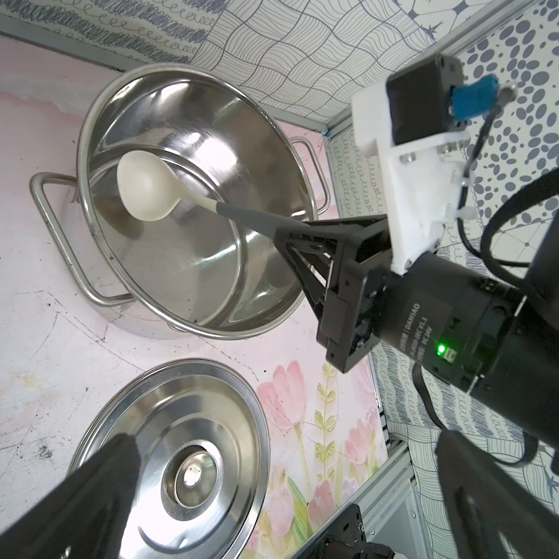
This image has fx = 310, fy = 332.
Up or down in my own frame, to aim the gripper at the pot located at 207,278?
down
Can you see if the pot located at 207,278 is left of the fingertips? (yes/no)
yes
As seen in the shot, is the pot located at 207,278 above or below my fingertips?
above
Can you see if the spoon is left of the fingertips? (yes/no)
yes
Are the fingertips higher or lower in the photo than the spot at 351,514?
higher
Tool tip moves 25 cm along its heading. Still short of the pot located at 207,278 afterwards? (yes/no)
yes
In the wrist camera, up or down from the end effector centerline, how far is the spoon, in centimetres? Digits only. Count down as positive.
-0.3
